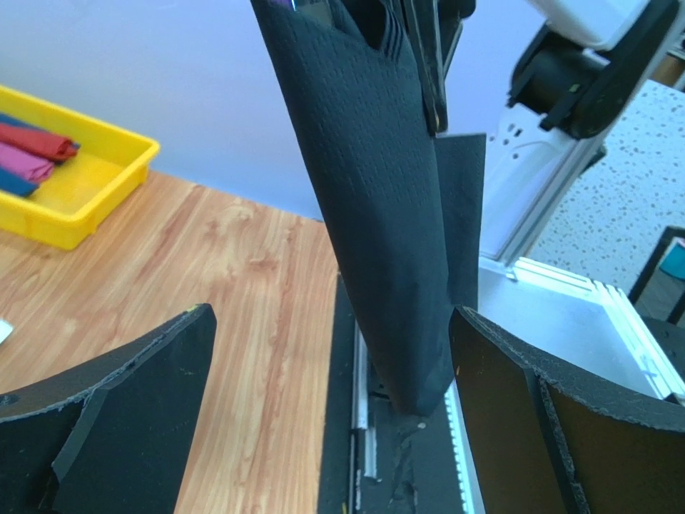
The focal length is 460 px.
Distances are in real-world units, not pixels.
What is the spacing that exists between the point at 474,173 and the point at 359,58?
2.97 inches

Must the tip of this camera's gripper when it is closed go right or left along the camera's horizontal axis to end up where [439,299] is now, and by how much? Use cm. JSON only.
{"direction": "right", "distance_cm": 3.6}

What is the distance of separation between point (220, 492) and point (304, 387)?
15.1 centimetres

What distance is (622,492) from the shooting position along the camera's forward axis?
0.202ft

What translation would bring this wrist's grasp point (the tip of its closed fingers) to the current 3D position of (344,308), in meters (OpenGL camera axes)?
(0.007, -0.053, -0.522)

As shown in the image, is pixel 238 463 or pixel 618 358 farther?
pixel 618 358

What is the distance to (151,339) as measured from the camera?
4.37 inches

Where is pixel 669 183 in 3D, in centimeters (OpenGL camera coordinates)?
(159.5, 36.0, -227.2)

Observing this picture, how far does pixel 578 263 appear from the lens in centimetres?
250.9

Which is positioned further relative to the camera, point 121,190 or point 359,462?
point 121,190

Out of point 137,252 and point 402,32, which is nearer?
point 402,32

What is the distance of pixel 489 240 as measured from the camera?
897mm

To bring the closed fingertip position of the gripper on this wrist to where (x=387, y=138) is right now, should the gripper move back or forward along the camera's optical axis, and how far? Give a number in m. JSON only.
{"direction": "back", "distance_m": 0.025}

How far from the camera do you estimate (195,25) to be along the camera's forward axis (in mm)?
688

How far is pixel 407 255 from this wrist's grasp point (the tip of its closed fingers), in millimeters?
33

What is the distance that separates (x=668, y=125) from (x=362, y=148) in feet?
8.514

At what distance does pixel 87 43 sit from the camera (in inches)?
27.84

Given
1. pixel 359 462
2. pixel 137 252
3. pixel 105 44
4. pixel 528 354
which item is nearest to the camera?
pixel 528 354

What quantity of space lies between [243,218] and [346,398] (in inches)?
13.79

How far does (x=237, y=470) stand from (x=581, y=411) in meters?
0.427

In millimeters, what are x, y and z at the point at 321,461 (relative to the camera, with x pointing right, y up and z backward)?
(-22, -210, -473)

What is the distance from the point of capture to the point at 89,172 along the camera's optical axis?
70.4 cm

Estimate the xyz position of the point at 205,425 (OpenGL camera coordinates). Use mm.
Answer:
(-138, -170, -461)

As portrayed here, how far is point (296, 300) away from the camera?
0.646 m

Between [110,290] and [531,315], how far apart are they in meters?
0.668

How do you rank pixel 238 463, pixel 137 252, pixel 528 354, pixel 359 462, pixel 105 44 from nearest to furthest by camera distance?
1. pixel 528 354
2. pixel 238 463
3. pixel 359 462
4. pixel 137 252
5. pixel 105 44

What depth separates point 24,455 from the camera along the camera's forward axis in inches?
2.28
